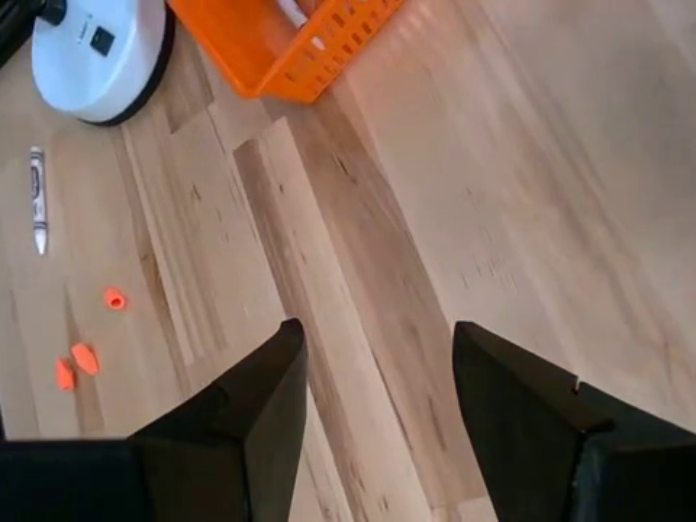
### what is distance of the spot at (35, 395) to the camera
approximately 15.1 inches

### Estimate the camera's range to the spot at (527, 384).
approximately 2.9 inches

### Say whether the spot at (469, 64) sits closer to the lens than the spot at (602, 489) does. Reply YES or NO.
NO

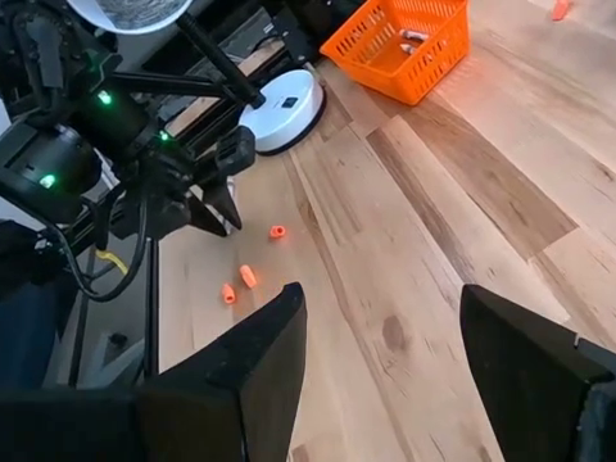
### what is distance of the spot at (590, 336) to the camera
approximately 9.2 inches

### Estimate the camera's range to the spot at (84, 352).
approximately 85.2 inches

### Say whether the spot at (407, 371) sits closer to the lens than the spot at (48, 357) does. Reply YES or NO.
YES

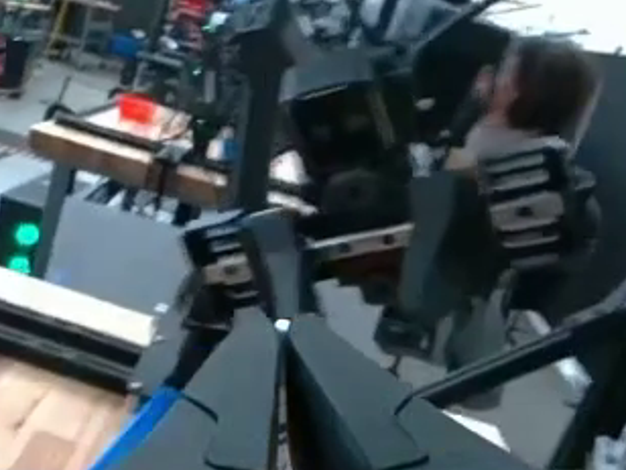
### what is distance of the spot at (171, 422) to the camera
approximately 2.6 inches

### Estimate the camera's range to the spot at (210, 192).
approximately 63.9 inches

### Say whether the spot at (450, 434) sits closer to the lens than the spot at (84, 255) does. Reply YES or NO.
YES

